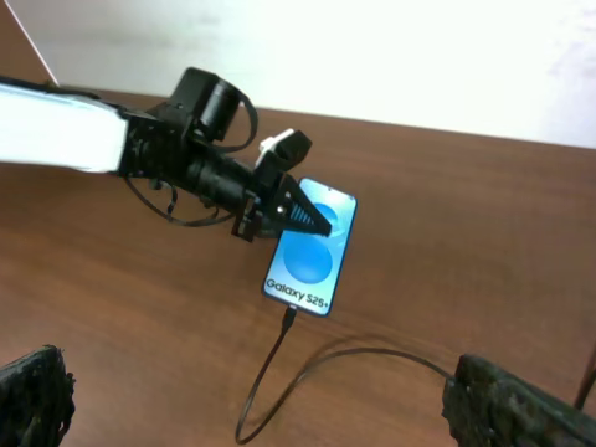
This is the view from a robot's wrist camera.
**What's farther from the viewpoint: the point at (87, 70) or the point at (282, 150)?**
the point at (87, 70)

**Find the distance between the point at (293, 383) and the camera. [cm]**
44.9 cm

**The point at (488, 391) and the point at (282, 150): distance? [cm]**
40.7 cm

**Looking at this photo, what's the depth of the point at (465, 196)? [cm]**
60.3 cm

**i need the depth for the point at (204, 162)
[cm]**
42.6 cm

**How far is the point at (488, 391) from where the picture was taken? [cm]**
8.4 cm

